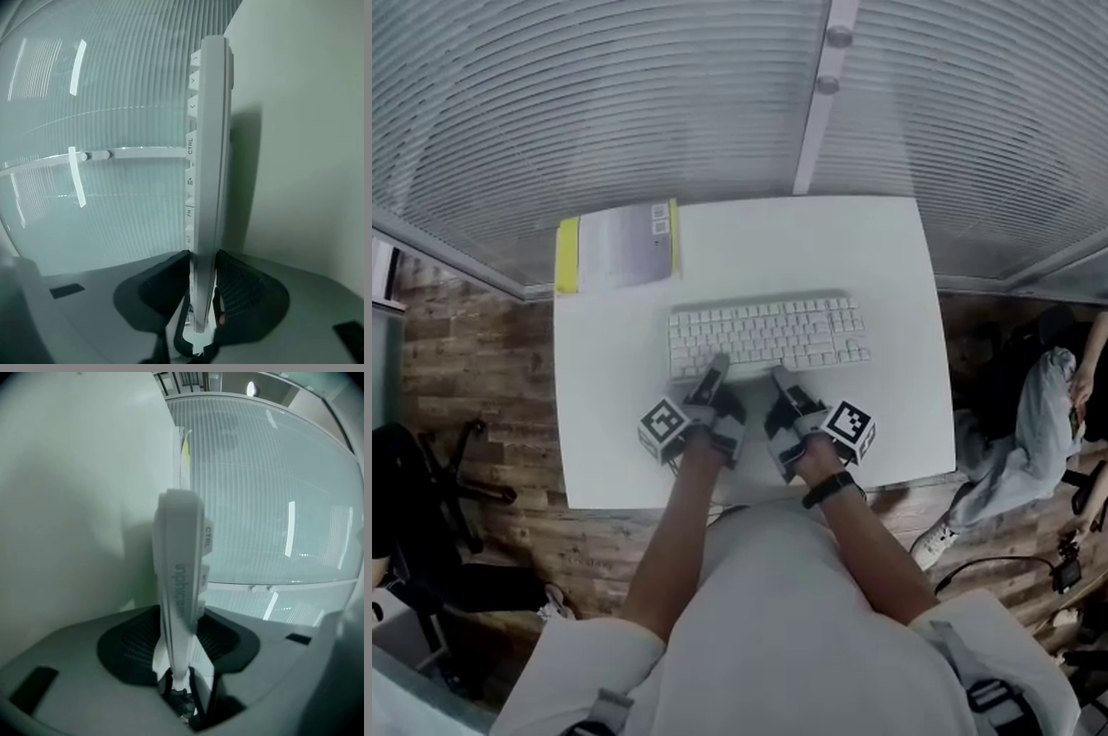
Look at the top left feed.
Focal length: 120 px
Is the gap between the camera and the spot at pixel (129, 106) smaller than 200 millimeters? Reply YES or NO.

NO

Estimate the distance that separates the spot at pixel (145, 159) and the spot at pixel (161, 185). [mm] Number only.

109

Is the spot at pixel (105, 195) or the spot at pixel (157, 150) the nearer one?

spot at pixel (157, 150)

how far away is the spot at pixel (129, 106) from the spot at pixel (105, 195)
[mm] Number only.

334

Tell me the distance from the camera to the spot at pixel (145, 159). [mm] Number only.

435

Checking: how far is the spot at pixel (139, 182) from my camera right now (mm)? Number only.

459

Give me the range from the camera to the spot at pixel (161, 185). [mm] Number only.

467

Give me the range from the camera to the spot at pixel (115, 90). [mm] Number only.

366

